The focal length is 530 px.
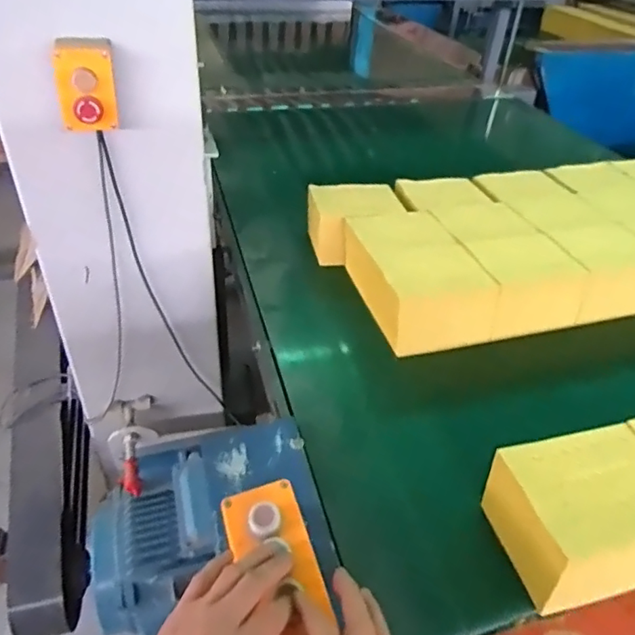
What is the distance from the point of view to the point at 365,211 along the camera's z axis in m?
0.928

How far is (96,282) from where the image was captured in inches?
37.17

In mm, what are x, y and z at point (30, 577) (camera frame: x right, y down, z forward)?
(-543, 483, 1066)

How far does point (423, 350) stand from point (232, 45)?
2.367m

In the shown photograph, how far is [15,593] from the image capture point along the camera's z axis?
105.6 cm

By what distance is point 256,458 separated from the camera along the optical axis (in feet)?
2.151

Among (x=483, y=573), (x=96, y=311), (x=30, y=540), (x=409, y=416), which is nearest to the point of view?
(x=483, y=573)

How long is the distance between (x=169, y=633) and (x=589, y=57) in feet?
6.934

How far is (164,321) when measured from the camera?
104.6 centimetres

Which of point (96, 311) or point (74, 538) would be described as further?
point (74, 538)

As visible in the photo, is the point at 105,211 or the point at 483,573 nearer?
the point at 483,573

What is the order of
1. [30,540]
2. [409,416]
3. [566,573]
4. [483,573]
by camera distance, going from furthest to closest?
[30,540]
[409,416]
[483,573]
[566,573]

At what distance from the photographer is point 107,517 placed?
109.8 centimetres

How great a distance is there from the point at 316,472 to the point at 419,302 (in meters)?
0.298

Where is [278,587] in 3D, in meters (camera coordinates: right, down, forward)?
(-0.032, 0.222, 0.475)

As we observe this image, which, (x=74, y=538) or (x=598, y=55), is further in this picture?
(x=598, y=55)

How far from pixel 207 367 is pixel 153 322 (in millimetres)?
159

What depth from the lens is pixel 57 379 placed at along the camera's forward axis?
1.181m

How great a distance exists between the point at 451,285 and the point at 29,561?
3.118 ft

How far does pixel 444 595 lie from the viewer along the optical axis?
0.590 m

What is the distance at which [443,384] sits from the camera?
2.750ft

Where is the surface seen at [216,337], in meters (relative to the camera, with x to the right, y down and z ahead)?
(-0.208, 0.036, 1.108)

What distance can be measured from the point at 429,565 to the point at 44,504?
84.0 cm
